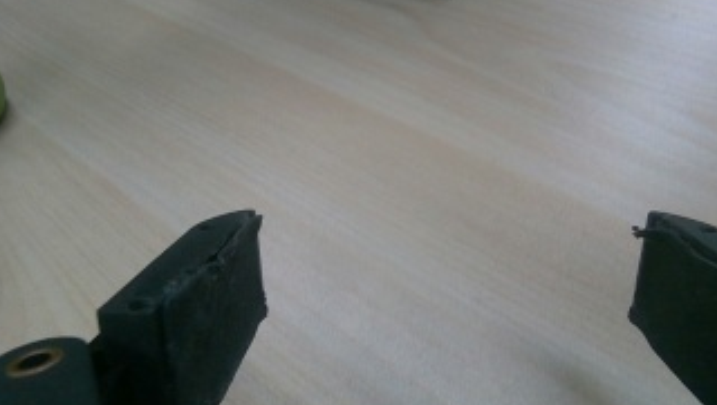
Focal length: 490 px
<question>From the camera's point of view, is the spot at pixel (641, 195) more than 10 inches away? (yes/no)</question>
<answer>no</answer>
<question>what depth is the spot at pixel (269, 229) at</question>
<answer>6.1 inches</answer>
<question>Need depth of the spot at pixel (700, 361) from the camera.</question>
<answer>2.8 inches</answer>
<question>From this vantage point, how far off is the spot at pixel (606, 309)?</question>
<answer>4.9 inches</answer>
